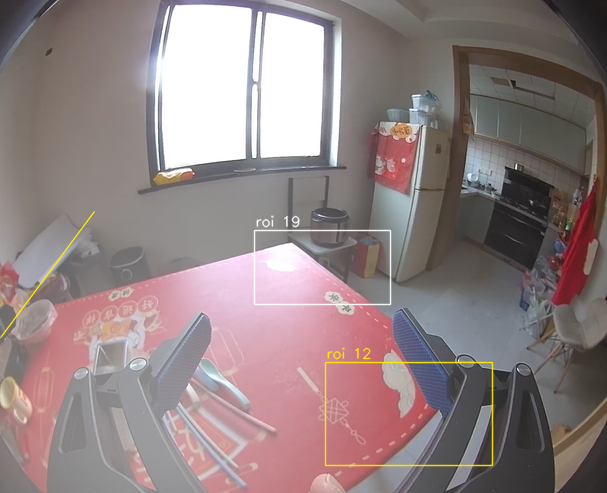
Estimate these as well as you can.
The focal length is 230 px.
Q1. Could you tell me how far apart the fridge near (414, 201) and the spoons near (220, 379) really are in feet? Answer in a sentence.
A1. Measured in 3D, the distance from the fridge near (414, 201) to the spoons near (220, 379) is 6 ft.

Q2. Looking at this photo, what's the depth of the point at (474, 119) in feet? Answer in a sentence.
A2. Seen from the camera, the point at (474, 119) lies at a depth of 8 ft.

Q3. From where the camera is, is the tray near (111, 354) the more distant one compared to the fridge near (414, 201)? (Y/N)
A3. N

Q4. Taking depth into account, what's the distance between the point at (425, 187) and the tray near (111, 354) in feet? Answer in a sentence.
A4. The direct distance between the point at (425, 187) and the tray near (111, 354) works out to 7 ft.

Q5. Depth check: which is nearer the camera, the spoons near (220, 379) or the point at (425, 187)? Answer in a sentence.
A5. Comparing how far the spoons near (220, 379) and the point at (425, 187) are from the camera, the nearer is the spoons near (220, 379).

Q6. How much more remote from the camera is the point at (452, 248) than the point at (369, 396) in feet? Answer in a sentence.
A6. The point at (452, 248) is more remote from the camera than the point at (369, 396) by 7 ft.

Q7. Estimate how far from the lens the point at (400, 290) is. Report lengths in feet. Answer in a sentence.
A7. The z-distance from the camera to the point at (400, 290) is 6 ft.

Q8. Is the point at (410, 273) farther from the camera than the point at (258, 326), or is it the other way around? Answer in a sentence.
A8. Between the point at (410, 273) and the point at (258, 326), the one lying at greater depth is the point at (410, 273).

